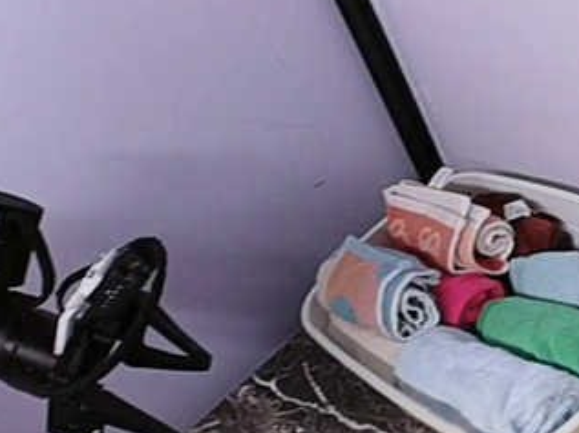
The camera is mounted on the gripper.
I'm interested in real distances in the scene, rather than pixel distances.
Compute the norm of the vector from pixel (503,172) to pixel (488,128).
65 mm
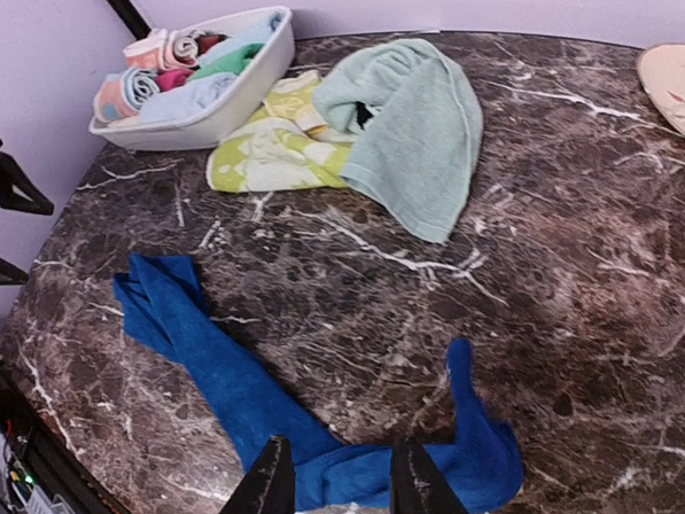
Compute the norm of the vector from pixel (490,92) to pixel (163,507).
560 mm
